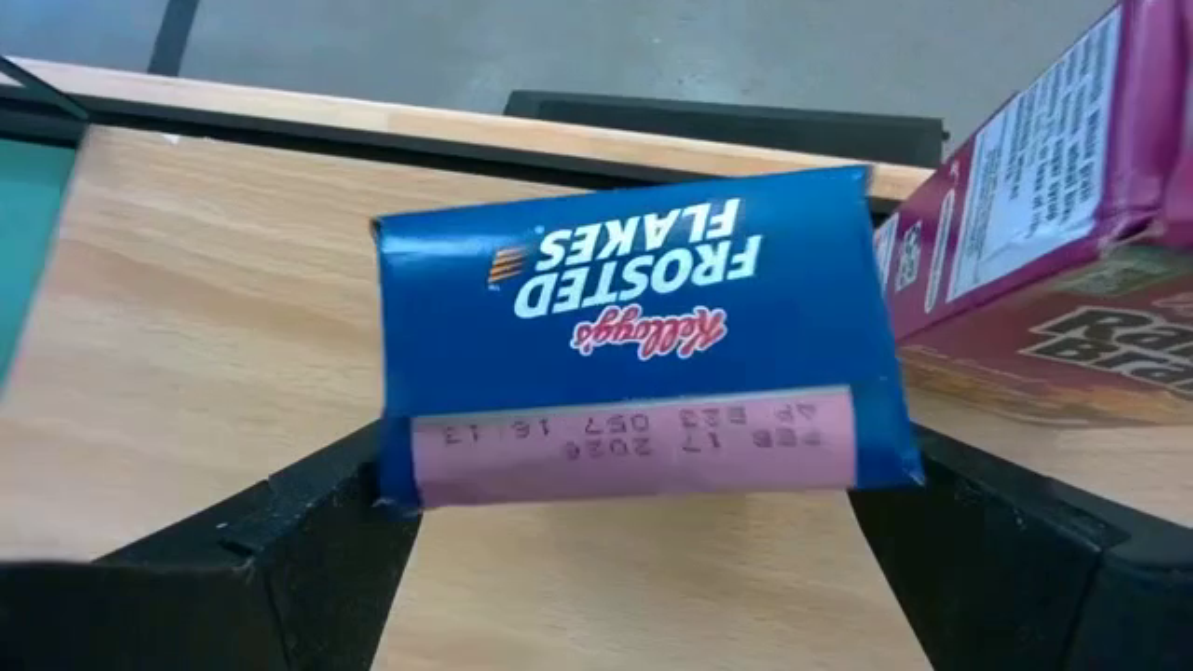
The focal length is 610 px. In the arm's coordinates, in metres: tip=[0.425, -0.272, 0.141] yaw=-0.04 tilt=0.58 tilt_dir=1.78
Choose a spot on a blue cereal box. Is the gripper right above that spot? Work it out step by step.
Blue cereal box: pixel (625, 319)
Going straight down, the gripper lands at: (649, 440)
Gap right in the picture ≈ -0.001 m
Gap up in the picture ≈ 0.014 m
Picture right, in the arm's axes = (cos(yaw), sin(yaw)) = (cos(-0.04), sin(-0.04)) = (0.999, -0.040)
Picture up, in the arm's axes = (-sin(yaw), cos(yaw)) = (0.040, 0.999)
Move = gap right * picture right + gap up * picture up = -0.001 * (0.999, -0.040) + 0.014 * (0.040, 0.999) = (0.000, 0.014) m
Target = tip + move = (0.425, -0.272) + (0.000, 0.014) = (0.425, -0.258) m
Distance to move = sqrt(0.000^2 + 0.014^2) = 0.014 m
Lined up (within 0.02 m)? 0.014 < 0.02, so yes
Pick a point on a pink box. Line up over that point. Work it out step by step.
Pink box: pixel (1063, 205)
Going straight down, the gripper lands at: (649, 440)
Gap right in the picture ≈ 0.063 m
Gap up in the picture ≈ 0.034 m
Picture right, in the arm's axes = (cos(yaw), sin(yaw)) = (cos(-0.04), sin(-0.04)) = (0.999, -0.040)
Picture up, in the arm's axes = (-sin(yaw), cos(yaw)) = (0.040, 0.999)
Move = gap right * picture right + gap up * picture up = 0.063 * (0.999, -0.040) + 0.034 * (0.040, 0.999) = (0.064, 0.031) m
Target = tip + move = (0.425, -0.272) + (0.064, 0.031) = (0.489, -0.241) m
Distance to move = sqrt(0.064^2 + 0.031^2) = 0.071 m
Lined up to begin with (within 0.02 m)? 0.071 >= 0.02, so no
